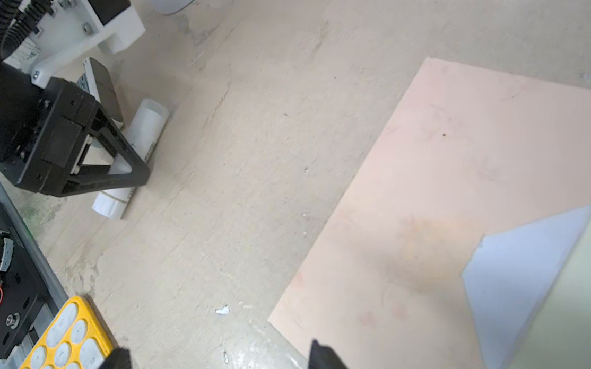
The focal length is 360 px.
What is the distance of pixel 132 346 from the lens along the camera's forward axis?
23.5 centimetres

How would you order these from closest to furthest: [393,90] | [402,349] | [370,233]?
1. [402,349]
2. [370,233]
3. [393,90]

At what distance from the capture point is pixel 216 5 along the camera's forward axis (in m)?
0.317

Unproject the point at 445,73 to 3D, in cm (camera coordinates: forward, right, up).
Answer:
(20.7, 7.6, 5.5)

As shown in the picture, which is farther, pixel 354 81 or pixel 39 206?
pixel 39 206

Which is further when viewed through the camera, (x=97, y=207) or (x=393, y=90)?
(x=97, y=207)

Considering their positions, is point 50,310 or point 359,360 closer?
point 359,360

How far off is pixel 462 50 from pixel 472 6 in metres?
0.026

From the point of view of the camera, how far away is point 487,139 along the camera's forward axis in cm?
18.9

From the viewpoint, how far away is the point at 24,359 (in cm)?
27.5

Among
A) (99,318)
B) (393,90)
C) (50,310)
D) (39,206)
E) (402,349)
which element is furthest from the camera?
(39,206)

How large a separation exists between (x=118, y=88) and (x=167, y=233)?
0.605 ft

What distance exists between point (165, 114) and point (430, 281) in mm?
221

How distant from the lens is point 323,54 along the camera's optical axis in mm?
246

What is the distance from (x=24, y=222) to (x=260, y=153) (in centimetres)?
30.0

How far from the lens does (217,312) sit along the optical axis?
0.712ft

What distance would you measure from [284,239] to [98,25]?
0.594ft

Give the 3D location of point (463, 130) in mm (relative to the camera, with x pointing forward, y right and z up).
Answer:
(194, 78, 25)

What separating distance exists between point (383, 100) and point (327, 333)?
0.400 feet

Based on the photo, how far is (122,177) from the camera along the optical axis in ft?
0.830

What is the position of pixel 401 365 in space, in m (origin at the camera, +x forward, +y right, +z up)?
(0.173, 0.044, -0.073)

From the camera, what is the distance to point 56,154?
7.77 inches

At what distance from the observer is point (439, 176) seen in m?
0.191
